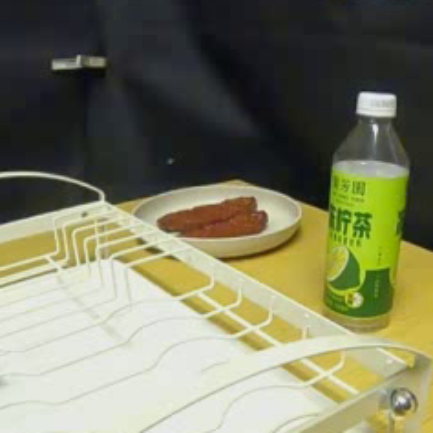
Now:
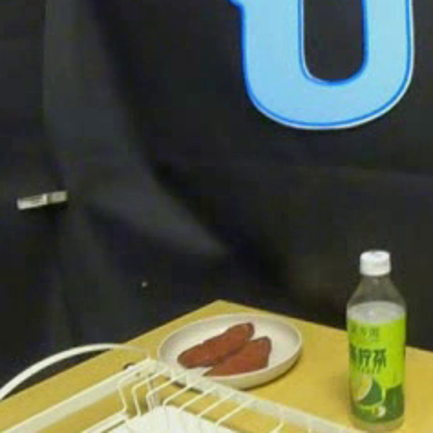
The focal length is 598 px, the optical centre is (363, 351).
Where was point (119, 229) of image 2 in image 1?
[152, 99]
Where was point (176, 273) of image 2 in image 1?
[205, 152]
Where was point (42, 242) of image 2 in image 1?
[73, 107]
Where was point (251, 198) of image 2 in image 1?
[289, 74]
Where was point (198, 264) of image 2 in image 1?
[228, 143]
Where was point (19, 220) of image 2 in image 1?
[50, 80]
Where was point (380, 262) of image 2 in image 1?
[383, 102]
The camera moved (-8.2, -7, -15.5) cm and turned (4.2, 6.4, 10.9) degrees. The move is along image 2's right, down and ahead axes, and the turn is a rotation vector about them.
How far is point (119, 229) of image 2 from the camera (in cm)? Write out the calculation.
Match in image 1: (152, 99)
Lens distortion: too large to triangulate
Estimated depth ≈ 102.6 cm
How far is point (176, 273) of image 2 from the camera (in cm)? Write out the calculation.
Match in image 1: (205, 152)
Lens distortion: too large to triangulate
Estimated depth ≈ 104.6 cm
